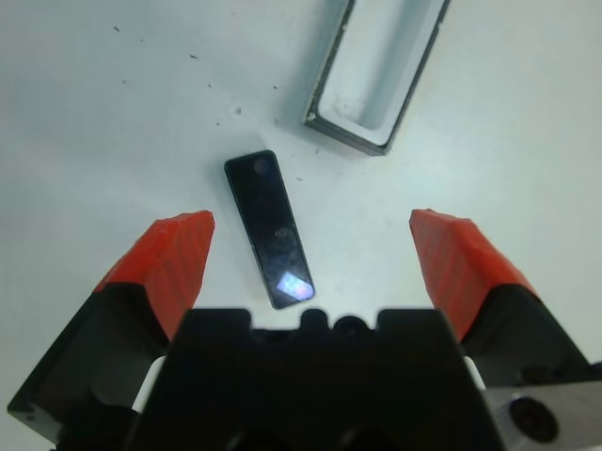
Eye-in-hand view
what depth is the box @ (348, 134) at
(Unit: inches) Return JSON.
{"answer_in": 5.7}
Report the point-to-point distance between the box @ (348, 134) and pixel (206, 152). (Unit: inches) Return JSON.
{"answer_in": 3.0}
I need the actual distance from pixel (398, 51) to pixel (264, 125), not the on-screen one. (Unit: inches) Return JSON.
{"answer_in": 3.2}
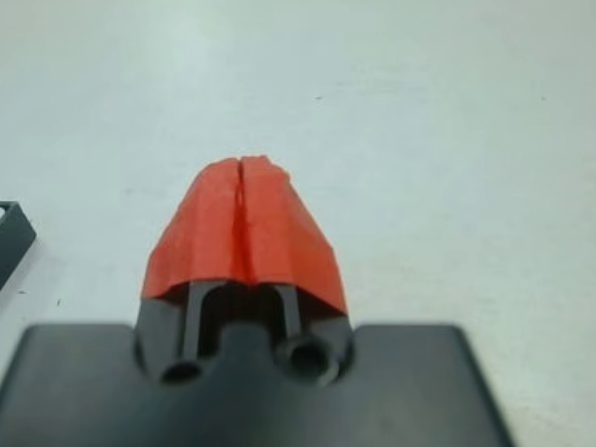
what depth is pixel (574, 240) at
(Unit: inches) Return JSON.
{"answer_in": 7.2}
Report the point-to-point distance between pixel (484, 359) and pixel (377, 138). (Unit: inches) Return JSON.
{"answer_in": 5.1}
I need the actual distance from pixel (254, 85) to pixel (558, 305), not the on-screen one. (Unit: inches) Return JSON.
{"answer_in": 8.4}
